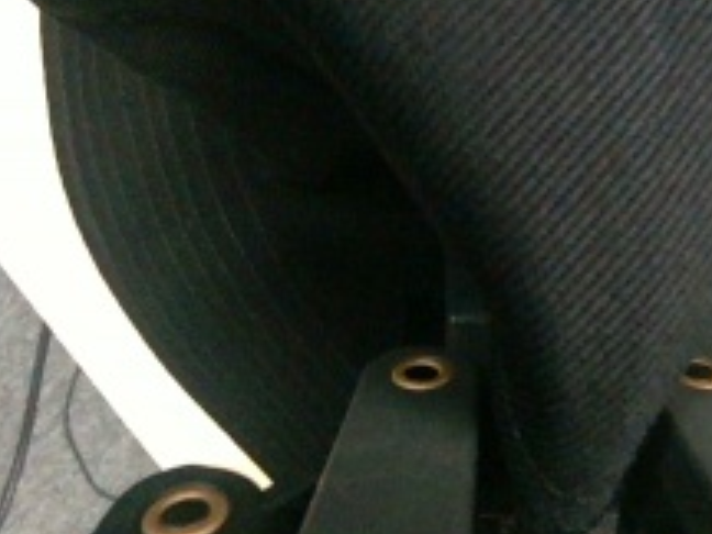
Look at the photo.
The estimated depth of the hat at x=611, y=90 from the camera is 5.6 cm.
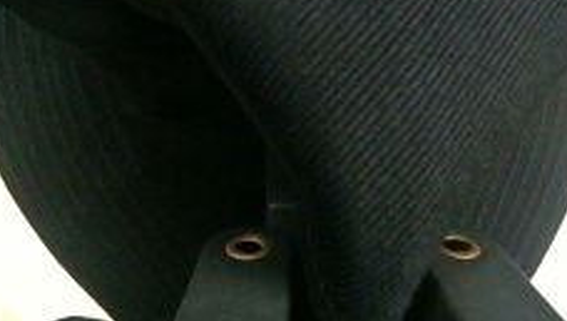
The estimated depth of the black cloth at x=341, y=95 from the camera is 6.0 cm.
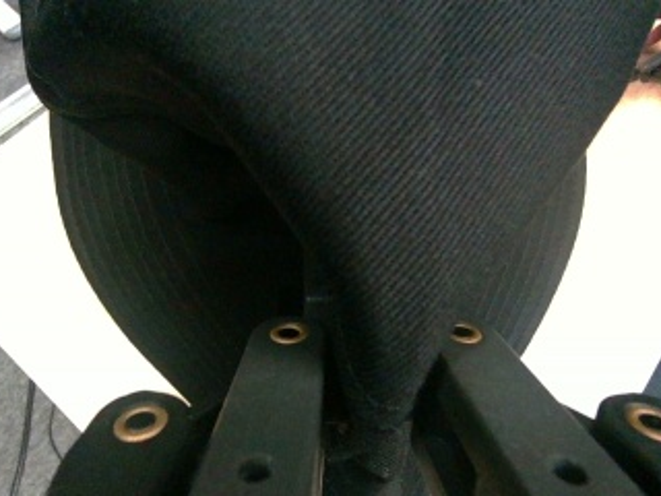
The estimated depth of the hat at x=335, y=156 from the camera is 5.9 cm.
